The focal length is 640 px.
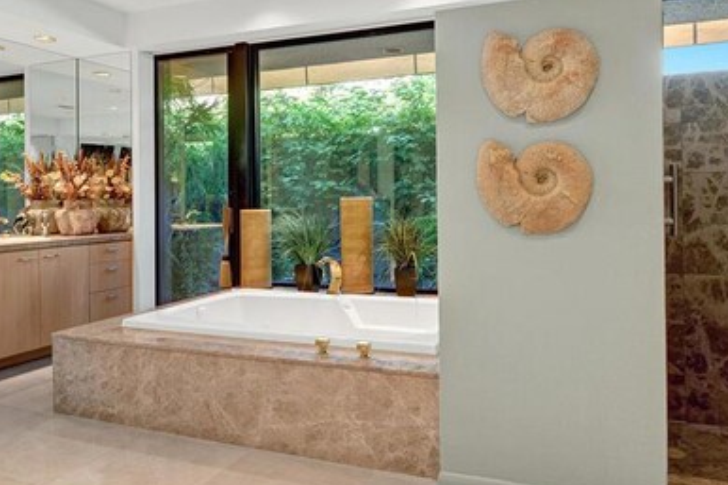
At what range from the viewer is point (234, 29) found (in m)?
4.46

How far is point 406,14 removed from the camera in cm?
405

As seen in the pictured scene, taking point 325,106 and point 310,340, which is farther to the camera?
point 325,106

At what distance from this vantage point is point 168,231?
16.9ft

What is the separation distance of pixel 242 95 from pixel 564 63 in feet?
10.2

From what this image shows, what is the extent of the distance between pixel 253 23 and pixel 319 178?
1.18 m

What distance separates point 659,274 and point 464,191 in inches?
27.4

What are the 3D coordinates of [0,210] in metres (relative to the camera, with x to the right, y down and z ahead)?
(-3.22, -0.29, 5.53)

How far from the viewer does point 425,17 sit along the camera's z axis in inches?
163

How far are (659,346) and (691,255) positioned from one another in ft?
5.42

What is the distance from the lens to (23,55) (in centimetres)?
504

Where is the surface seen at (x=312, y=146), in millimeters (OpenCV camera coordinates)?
(-385, -708, 4627)

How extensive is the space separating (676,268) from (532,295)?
5.68 ft

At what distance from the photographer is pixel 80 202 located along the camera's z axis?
494 centimetres

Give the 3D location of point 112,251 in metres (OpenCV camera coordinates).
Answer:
(-1.99, 0.07, 4.96)

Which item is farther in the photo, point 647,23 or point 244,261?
point 244,261

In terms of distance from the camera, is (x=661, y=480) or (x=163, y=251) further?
(x=163, y=251)

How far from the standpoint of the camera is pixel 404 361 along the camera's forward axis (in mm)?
2608

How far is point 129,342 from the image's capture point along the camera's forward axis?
9.95 ft

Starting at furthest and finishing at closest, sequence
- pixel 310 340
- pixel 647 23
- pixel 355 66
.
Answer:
pixel 355 66 > pixel 310 340 > pixel 647 23

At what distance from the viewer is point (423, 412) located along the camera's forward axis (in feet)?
8.15

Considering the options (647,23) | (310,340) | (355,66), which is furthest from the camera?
(355,66)

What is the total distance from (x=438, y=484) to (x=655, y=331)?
958mm
